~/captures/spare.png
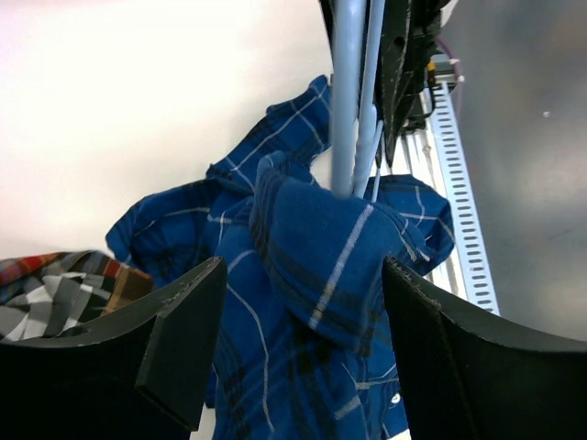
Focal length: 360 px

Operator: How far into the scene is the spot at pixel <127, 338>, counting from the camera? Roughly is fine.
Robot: ~3 inches
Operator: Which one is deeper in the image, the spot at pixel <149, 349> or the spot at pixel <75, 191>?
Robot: The spot at pixel <75, 191>
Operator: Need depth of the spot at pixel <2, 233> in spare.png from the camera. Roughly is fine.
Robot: ~20 inches
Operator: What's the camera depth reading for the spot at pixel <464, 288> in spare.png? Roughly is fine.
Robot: ~19 inches
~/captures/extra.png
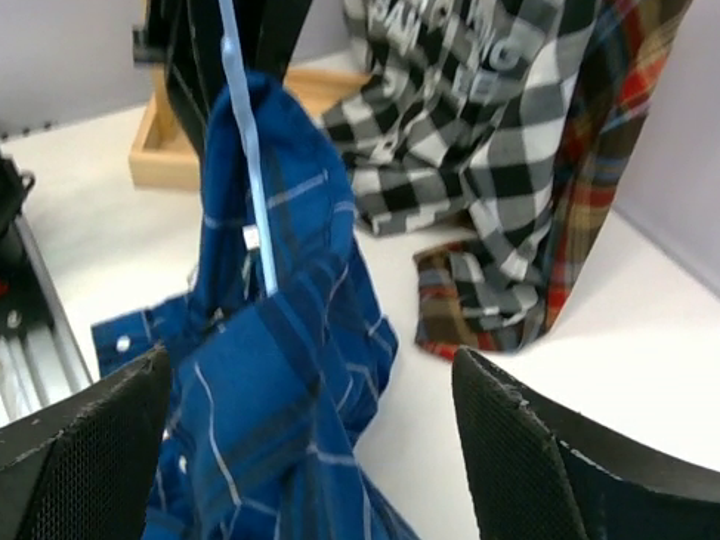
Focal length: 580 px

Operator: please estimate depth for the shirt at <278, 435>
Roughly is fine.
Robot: ~7 inches
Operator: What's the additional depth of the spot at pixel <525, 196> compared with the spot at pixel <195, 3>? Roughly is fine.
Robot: ~14 inches
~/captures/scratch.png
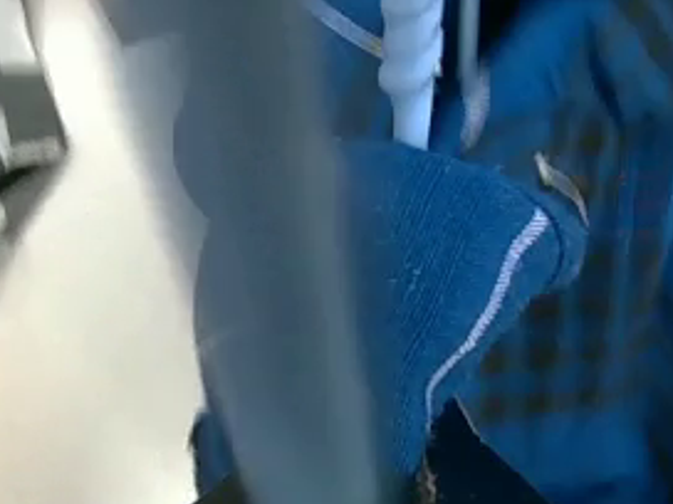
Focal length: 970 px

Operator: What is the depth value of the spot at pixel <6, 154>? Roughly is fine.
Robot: ~17 inches
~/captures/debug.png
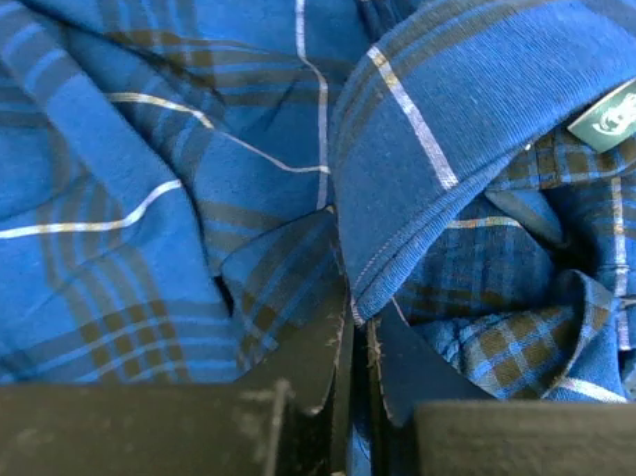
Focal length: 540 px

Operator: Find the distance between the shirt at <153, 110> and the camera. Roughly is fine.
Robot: ~8 inches
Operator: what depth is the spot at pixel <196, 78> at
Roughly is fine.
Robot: ~9 inches
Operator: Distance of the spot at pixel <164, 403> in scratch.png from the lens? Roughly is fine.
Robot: ~17 inches
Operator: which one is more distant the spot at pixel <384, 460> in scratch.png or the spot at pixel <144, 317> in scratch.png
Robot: The spot at pixel <144, 317> in scratch.png
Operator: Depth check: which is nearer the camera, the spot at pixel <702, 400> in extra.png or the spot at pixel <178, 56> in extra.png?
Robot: The spot at pixel <178, 56> in extra.png
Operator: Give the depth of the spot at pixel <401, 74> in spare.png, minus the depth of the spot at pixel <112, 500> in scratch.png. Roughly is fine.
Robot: -6 inches
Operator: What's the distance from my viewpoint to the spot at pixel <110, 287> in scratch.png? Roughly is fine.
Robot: ~17 inches
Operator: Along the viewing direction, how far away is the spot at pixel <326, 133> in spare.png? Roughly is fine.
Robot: ~20 inches
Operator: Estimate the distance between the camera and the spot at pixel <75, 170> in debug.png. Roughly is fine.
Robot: ~8 inches
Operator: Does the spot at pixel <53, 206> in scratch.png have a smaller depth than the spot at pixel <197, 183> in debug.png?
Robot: No
